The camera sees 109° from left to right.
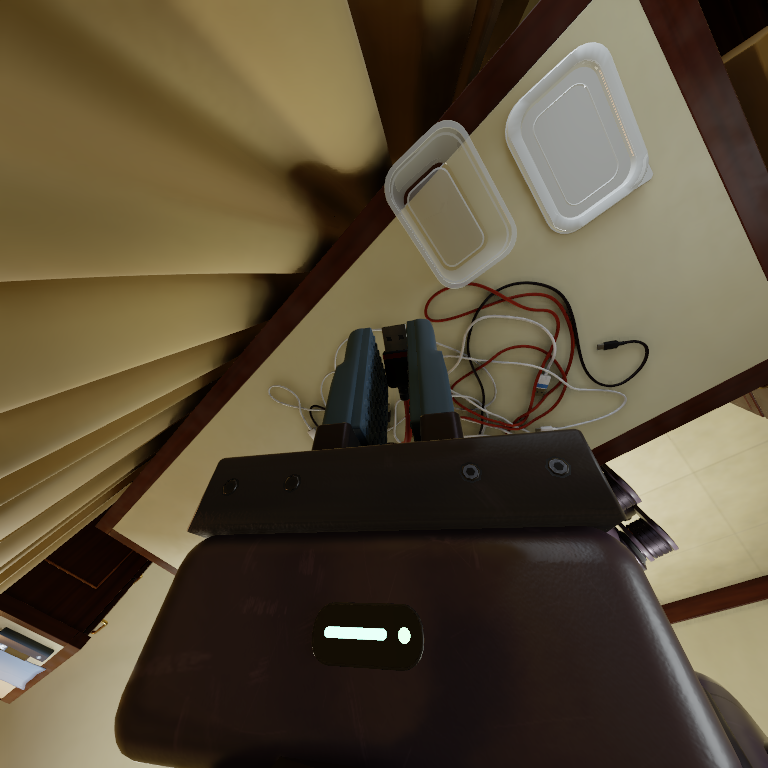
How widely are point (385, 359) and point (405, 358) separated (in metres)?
0.010

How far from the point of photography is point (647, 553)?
76.8 centimetres

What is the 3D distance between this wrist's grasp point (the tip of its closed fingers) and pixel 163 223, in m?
0.144

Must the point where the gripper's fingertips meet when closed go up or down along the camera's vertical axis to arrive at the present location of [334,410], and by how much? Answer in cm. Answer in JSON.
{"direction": "down", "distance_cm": 2.3}

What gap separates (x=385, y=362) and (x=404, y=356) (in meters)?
0.010

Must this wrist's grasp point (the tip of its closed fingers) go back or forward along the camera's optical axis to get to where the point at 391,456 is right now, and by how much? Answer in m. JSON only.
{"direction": "back", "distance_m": 0.064}

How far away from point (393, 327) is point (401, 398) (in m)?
0.037

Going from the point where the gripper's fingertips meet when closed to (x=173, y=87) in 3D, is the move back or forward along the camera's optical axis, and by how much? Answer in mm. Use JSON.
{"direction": "forward", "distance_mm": 36}

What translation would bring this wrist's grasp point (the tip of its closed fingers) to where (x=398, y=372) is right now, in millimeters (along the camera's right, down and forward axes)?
(1, 8, 6)

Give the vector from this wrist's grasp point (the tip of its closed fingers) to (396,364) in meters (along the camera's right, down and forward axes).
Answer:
(0.000, 0.004, 0.005)

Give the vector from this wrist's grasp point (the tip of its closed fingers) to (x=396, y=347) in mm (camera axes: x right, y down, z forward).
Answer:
(0, -4, 4)

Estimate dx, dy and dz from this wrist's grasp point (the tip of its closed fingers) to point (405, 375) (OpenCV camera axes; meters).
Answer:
(0.005, 0.010, 0.006)

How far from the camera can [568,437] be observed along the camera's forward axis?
60 mm

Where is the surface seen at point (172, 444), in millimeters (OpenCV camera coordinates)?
(-393, 113, 503)

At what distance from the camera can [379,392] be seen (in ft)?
0.390

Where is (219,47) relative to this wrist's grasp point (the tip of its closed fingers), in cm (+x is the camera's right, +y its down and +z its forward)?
(-8.7, -15.1, 0.2)

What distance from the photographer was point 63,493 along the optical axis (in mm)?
353

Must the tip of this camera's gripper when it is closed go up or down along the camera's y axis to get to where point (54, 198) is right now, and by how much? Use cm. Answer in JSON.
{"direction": "up", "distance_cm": 5.5}

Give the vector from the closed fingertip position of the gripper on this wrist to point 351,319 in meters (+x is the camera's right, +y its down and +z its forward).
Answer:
(-0.051, -0.075, 0.242)

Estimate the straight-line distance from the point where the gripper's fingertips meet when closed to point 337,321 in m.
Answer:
0.266
